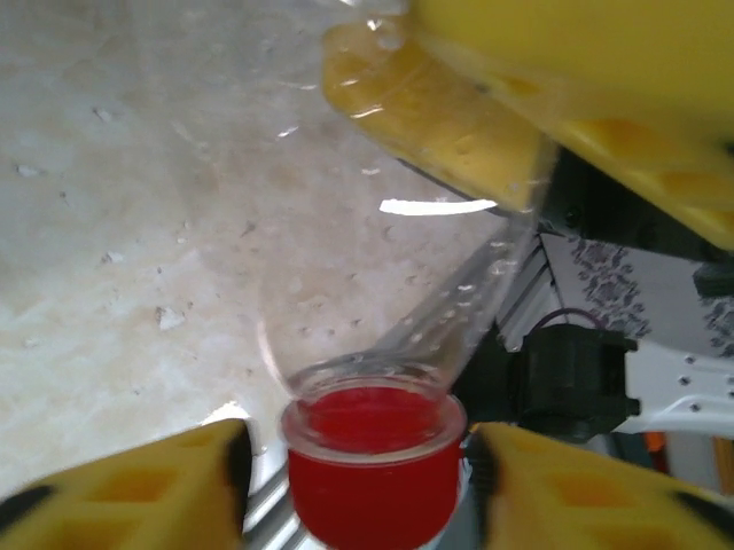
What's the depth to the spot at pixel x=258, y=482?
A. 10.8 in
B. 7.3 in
A. 10.8 in
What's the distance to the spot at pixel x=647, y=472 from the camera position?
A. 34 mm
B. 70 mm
B. 70 mm
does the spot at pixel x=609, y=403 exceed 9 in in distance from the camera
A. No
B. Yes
B. Yes
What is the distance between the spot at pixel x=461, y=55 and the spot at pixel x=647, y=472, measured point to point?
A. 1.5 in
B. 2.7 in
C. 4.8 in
B. 2.7 in
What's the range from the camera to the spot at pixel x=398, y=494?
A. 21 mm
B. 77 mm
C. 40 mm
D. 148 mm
B. 77 mm
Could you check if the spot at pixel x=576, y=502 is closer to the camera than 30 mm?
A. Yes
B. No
B. No
